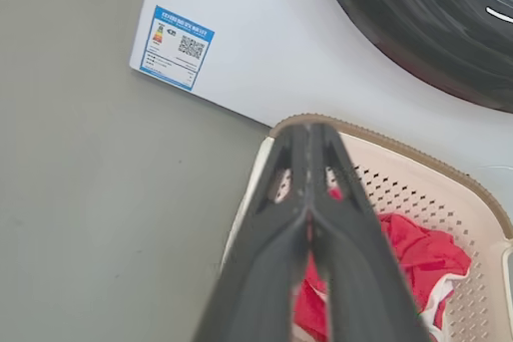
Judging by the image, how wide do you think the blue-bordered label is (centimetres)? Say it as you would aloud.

Seven centimetres

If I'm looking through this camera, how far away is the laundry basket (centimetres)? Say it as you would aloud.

Fifty-nine centimetres

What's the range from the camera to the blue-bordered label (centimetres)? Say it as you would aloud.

Sixty centimetres

